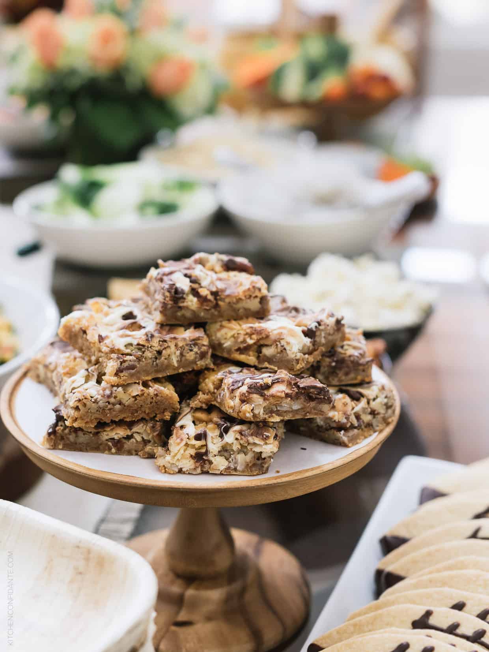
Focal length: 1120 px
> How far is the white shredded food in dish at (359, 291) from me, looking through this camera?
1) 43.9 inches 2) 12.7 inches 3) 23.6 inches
1)
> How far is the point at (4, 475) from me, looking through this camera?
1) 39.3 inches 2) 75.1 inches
1)
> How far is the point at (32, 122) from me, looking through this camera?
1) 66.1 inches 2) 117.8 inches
1)
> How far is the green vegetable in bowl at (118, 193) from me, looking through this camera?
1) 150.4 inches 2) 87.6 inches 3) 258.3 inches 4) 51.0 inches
4)
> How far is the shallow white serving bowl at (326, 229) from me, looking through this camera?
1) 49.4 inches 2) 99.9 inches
1)
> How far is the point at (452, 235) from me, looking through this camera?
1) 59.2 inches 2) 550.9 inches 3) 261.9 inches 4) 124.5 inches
1)
